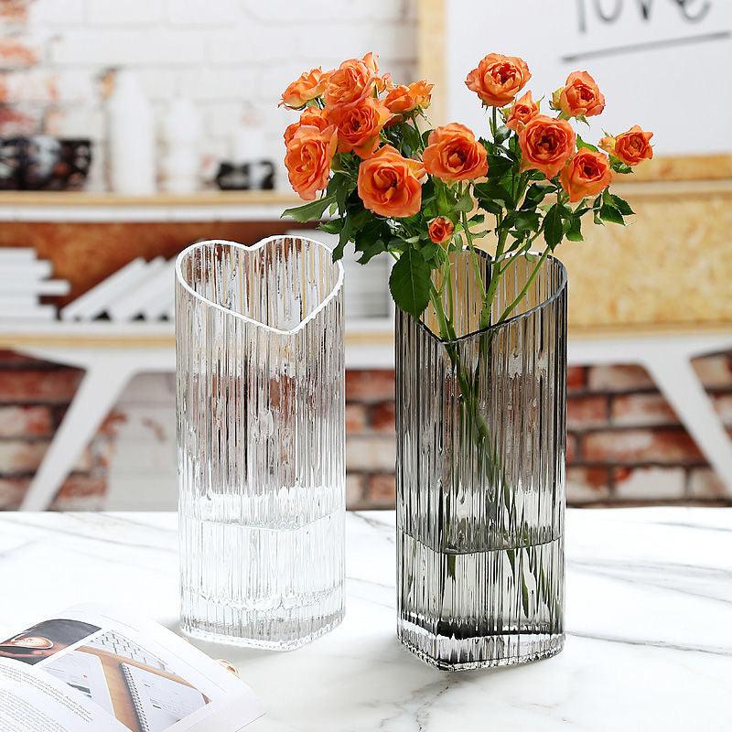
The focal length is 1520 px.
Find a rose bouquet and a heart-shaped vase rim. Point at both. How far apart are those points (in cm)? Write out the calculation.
Rose bouquet: pixel (451, 171), depth ≈ 91.3 cm
Heart-shaped vase rim: pixel (249, 251), depth ≈ 107.0 cm
Difference across the image ≈ 13.9 cm
Depth difference = 107.0 - 91.3 = 15.7 cm
Distance = √(difference across the image² + depth difference²) = √(13.9² + 15.7²) = 21.0 cm
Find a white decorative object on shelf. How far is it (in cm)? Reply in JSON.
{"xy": [131, 137], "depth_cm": 209.9}
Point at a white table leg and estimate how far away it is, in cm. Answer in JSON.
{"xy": [77, 430], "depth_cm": 221.3}
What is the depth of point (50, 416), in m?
2.288
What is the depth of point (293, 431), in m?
1.011
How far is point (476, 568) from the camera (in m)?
0.987
